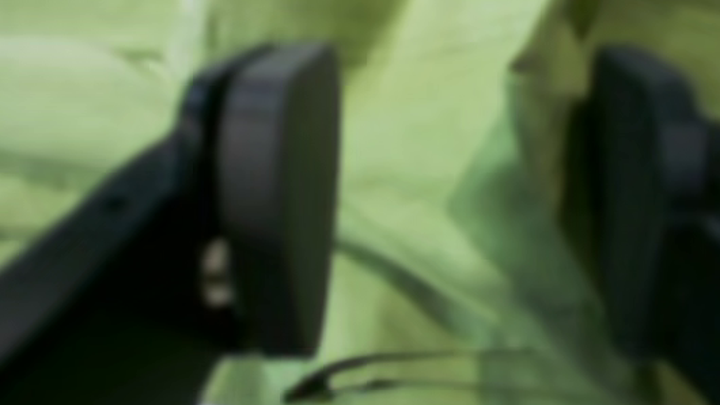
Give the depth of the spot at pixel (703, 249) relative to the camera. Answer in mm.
~75 mm
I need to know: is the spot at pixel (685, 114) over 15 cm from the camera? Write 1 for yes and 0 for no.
0
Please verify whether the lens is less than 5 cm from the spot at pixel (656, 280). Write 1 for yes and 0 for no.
0
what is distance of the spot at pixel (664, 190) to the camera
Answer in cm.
~8 cm
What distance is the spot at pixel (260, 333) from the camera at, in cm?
~10 cm
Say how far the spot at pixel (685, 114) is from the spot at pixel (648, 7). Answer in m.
~0.08 m
